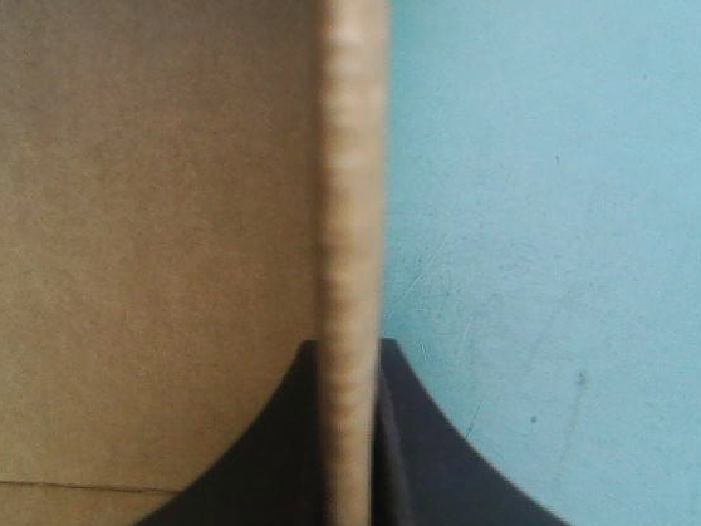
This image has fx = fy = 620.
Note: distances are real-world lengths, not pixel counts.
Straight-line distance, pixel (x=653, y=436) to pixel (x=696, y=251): 11.7 cm.
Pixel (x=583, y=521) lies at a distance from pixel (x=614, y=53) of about 30.8 cm.
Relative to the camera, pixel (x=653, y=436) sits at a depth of 36.5 cm.
